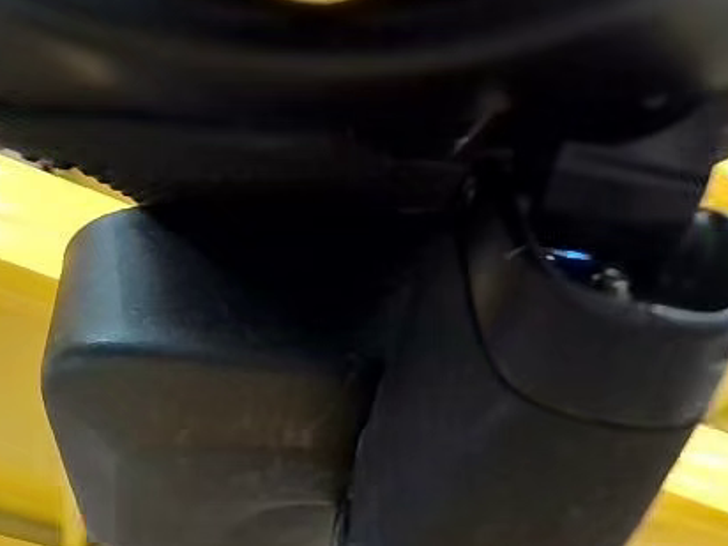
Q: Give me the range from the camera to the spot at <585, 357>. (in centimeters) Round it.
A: 6 cm.
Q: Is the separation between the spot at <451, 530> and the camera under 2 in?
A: No
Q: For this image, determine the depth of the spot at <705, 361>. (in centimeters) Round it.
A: I'd estimate 6 cm.
